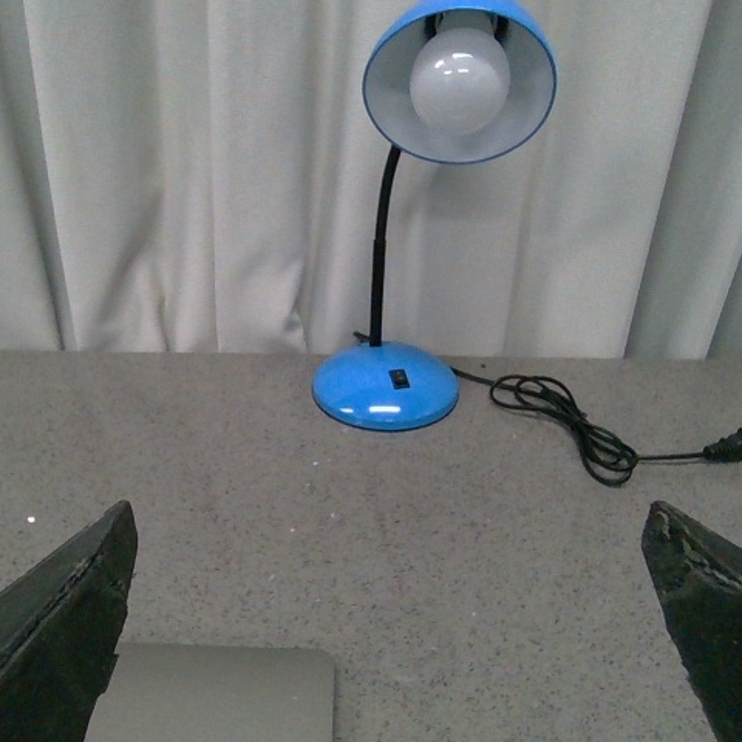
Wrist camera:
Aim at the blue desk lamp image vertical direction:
Up
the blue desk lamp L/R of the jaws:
Right
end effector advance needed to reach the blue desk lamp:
0.32 m
